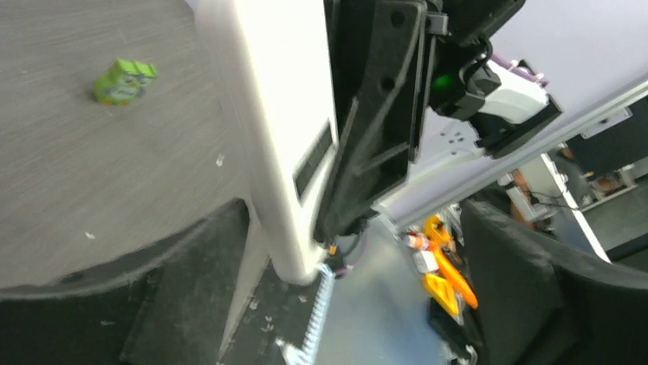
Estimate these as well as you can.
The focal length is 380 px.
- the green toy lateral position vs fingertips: 30.1 centimeters to the left
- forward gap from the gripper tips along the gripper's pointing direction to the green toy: 28.3 centimeters
